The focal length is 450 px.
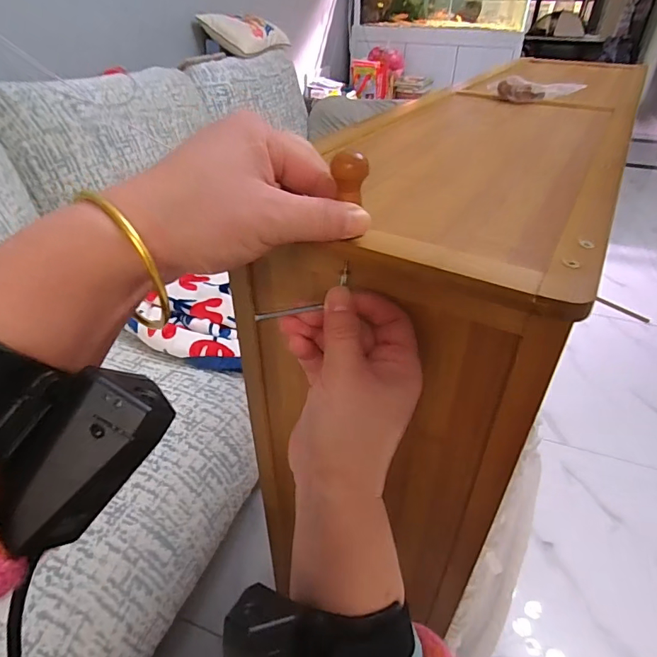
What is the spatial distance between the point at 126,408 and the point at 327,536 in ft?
0.406

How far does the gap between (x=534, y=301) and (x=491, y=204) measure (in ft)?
0.360

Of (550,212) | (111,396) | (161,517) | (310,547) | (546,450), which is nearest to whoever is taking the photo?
(111,396)

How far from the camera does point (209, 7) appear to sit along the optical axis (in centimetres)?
174.2

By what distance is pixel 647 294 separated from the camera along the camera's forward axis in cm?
193.8

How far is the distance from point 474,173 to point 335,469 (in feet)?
0.754

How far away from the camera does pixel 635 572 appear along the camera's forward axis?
1.082 metres

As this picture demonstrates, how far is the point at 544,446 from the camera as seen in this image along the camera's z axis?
4.474 feet

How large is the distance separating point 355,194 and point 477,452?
185mm

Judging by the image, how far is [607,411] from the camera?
4.837 feet

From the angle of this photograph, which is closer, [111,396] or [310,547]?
[111,396]

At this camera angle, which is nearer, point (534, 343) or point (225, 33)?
point (534, 343)

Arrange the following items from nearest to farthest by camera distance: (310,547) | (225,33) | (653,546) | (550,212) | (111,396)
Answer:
(111,396), (310,547), (550,212), (653,546), (225,33)

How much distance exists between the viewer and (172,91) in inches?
52.68

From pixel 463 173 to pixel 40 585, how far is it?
70.8 cm

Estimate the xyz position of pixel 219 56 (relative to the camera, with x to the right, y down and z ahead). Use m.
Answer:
(-0.400, -1.003, 1.644)

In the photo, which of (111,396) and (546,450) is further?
(546,450)

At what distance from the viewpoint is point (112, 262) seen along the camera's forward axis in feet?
0.546

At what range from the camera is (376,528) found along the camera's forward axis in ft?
0.742

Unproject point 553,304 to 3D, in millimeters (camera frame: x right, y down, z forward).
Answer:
(93, -10, 183)

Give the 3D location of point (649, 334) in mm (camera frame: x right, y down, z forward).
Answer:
(1230, 23, 1710)

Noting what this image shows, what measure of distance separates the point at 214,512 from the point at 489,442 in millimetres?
586

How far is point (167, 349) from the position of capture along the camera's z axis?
0.913 meters
